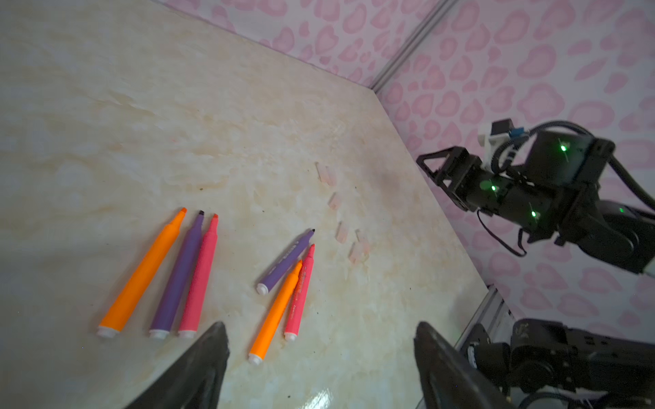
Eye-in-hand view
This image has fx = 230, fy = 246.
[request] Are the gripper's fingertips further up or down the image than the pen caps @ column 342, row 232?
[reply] down
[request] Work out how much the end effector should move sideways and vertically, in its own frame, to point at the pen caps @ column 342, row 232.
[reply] 4.4 centimeters to the right, 13.1 centimeters down
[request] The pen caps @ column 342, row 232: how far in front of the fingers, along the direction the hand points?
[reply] 27.2 centimeters
